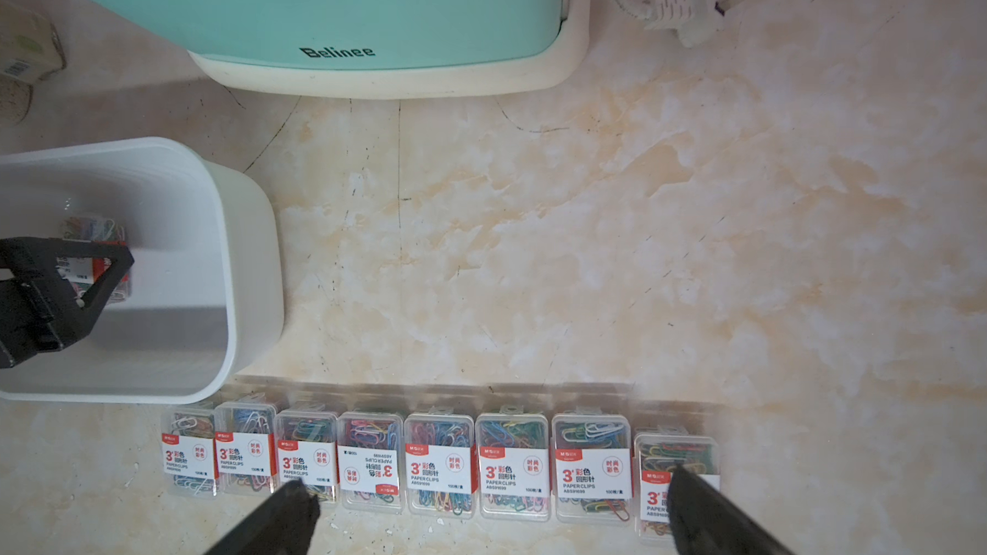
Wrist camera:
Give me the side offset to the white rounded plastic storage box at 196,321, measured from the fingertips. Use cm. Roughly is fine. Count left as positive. +26
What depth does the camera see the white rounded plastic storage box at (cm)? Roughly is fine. 32
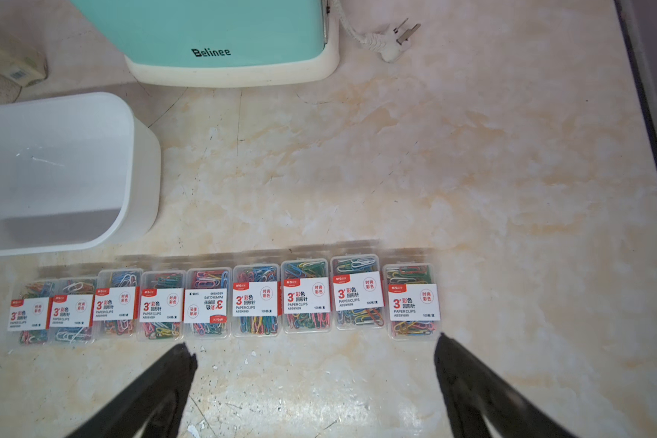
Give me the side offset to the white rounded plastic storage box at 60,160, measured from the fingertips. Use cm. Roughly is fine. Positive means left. +35
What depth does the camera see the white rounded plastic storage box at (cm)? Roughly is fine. 35
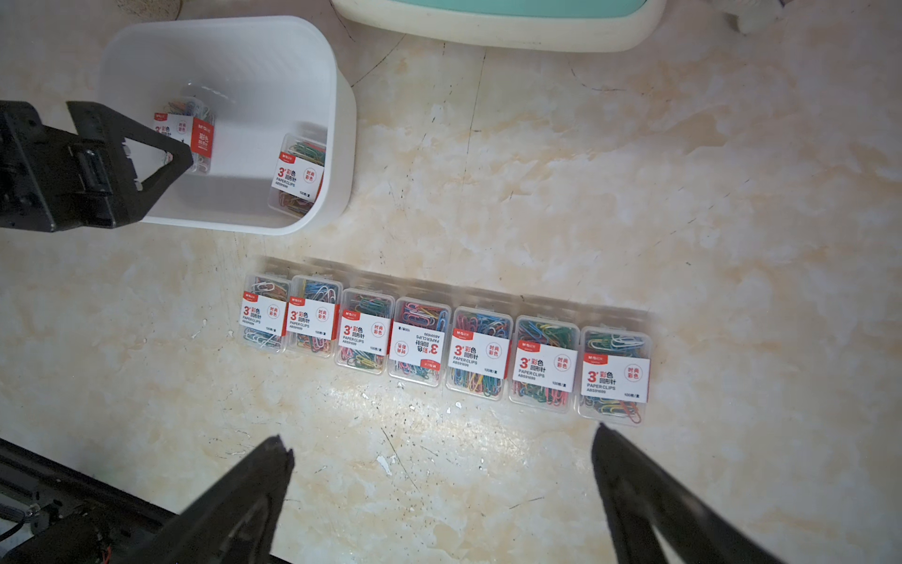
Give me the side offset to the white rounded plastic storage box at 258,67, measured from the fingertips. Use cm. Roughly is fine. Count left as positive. +18
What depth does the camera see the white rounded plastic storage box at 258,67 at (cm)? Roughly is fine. 31
